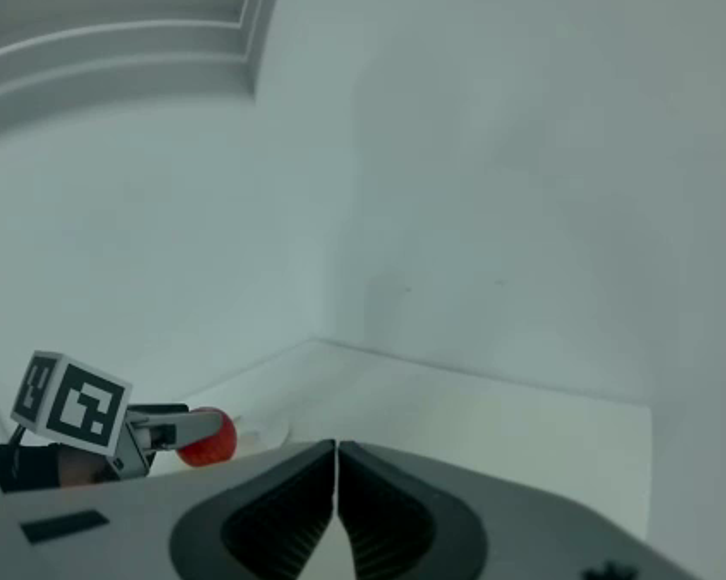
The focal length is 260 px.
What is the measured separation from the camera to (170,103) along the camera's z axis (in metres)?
0.482

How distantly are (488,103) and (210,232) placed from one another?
0.636 metres

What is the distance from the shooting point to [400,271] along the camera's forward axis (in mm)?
496

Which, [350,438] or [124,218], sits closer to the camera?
[350,438]

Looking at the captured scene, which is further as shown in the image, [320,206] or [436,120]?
[320,206]

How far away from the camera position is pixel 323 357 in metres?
0.649

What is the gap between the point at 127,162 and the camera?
430mm

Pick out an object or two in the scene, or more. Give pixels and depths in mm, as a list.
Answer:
- apple (213, 452): 239 mm

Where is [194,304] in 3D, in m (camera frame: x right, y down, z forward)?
(-0.418, 0.031, 0.568)

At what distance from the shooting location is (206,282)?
1.936 feet

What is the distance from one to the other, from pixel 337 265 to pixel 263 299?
0.842 ft

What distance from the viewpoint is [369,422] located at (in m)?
0.381

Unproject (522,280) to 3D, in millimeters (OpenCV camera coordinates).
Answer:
(228, -16, 345)

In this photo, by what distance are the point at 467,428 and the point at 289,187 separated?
0.658m

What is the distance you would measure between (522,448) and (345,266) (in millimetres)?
479

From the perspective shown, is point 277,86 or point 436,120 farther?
point 277,86

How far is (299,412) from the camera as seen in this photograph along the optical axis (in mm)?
435

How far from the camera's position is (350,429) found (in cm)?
37.2
